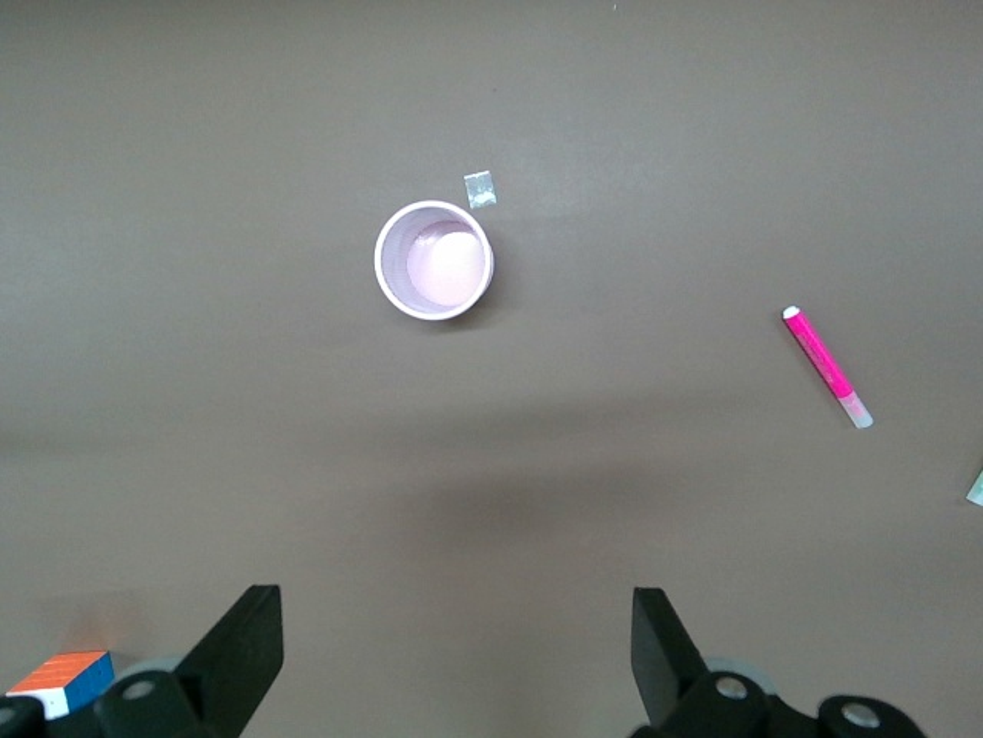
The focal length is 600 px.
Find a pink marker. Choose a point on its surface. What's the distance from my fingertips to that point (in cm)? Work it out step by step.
Where the fingertips would meet: pixel (458, 601), depth ≈ 16.4 cm
Pink marker: pixel (793, 315), depth ≈ 53.2 cm
Ahead = object depth - fingertip depth = 53.2 - 16.4 = 36.8 cm
Right of the fingertips ≈ 27.7 cm
Down from the fingertips ≈ -11.6 cm
Total distance = sqrt(ahead^2 + right^2 + down^2) = sqrt(36.8^2 + 27.7^2 + (-11.6)^2) = 47.5 cm
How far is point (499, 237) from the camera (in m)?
0.544
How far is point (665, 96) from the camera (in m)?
0.517
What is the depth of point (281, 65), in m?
0.531
